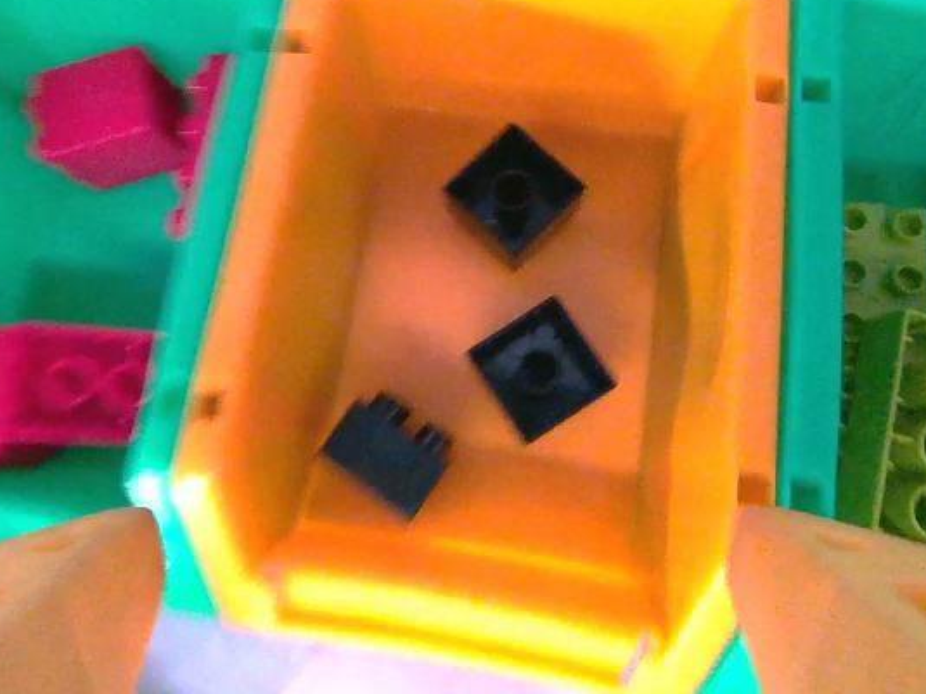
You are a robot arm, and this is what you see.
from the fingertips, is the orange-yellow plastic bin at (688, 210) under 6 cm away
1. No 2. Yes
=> 1
